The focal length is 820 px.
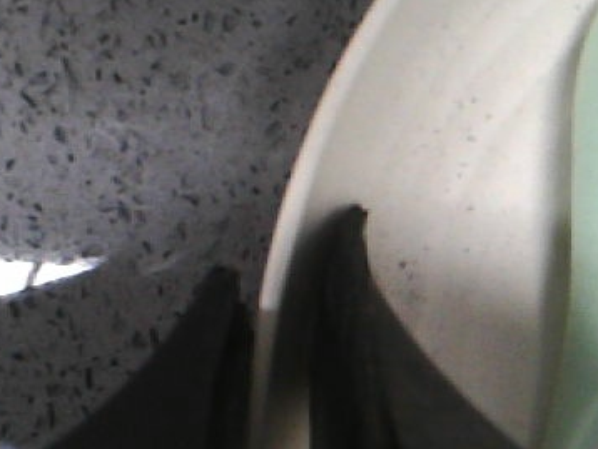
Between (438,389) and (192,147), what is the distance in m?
0.065

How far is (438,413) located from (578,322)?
73mm

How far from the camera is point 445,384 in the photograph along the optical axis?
3.56 inches

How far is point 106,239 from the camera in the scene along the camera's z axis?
0.447 feet

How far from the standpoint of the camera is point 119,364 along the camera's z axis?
5.45 inches

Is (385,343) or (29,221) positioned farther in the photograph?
(29,221)

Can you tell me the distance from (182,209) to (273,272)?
0.089ft

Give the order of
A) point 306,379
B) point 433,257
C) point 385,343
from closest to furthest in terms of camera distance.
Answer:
point 385,343
point 306,379
point 433,257

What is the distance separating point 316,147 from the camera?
0.391 feet

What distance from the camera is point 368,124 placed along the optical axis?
5.05 inches

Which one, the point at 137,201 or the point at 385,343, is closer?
the point at 385,343

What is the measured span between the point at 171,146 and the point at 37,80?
0.95 inches

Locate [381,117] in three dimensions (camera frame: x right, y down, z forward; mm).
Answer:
(13, -17, 130)

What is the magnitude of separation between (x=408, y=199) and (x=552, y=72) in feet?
0.111

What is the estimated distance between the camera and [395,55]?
126mm

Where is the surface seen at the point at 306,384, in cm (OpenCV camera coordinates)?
(0.1, 2.3, 12.3)

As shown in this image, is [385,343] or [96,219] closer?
[385,343]

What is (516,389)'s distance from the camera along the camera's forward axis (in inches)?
5.88

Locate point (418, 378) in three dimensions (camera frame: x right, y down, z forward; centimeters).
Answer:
(1.3, 1.7, 9.1)

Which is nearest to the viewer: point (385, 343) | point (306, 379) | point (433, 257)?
point (385, 343)

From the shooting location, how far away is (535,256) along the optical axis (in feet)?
0.481

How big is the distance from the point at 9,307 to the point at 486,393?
8.3 cm

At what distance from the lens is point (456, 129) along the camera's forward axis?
5.48 inches
